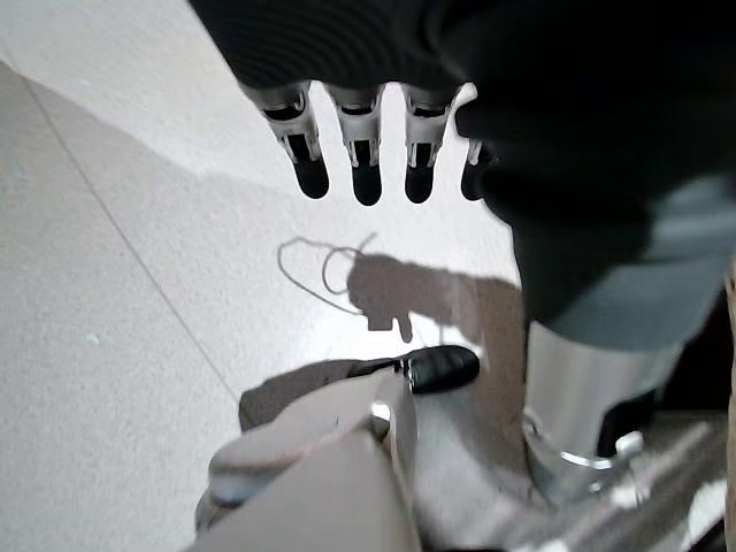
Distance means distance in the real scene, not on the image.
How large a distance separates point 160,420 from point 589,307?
62.4cm

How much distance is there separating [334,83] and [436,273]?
1.671 ft

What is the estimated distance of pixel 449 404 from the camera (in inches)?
21.08

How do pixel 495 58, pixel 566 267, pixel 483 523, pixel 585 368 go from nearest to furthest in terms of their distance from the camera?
pixel 495 58, pixel 566 267, pixel 585 368, pixel 483 523

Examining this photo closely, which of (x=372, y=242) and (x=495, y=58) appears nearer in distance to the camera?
(x=495, y=58)

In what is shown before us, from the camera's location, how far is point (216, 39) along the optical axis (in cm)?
6.3

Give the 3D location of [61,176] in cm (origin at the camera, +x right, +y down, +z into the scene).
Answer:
(-53.8, -17.0, 57.6)

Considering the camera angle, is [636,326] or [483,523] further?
[483,523]

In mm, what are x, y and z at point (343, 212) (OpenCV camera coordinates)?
(-59, -108, 577)

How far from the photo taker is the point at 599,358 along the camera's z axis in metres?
0.109

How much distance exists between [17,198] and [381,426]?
0.763 metres

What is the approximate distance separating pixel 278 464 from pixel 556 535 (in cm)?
56.7

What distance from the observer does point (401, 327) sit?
21.58 inches

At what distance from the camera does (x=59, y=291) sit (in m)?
0.547

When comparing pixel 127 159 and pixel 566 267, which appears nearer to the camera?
pixel 566 267

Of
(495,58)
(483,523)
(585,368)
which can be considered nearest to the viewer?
(495,58)

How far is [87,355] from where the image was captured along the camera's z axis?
534 mm

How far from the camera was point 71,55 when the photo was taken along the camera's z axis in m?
0.609

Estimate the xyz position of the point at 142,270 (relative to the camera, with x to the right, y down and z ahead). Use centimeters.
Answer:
(-38.3, -0.9, 55.5)

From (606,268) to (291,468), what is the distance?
0.374ft

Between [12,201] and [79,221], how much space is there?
0.427ft

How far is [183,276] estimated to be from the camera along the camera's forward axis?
0.558 m

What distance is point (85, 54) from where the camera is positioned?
60.9 centimetres
